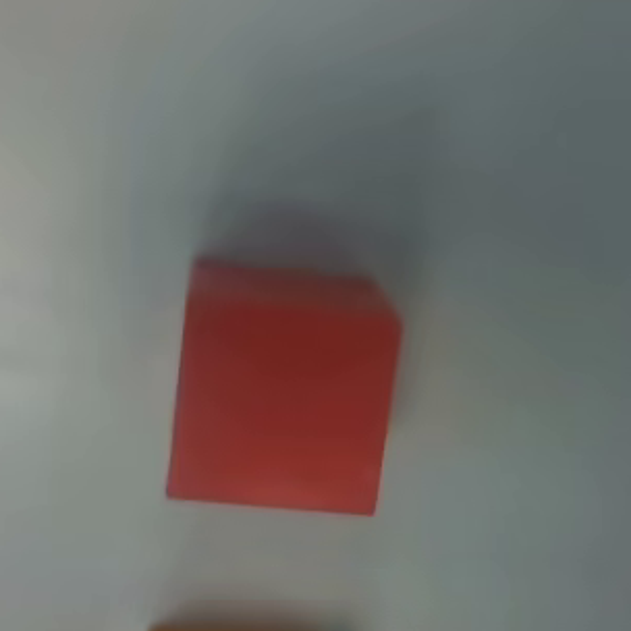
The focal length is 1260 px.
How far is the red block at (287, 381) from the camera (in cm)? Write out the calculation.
Physical size ~ 4.0 cm
Endpoints: (180, 370), (393, 392)
Size in pixels = sqrt((393 - 180)**2 + (392 - 370)**2) = 214 px
Depth = focal length * physical size / size in pixels = 1260 * 4.0 / 214 = 23.6 cm
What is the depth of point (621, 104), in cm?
27.2
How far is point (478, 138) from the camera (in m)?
0.271
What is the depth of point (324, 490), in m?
0.242
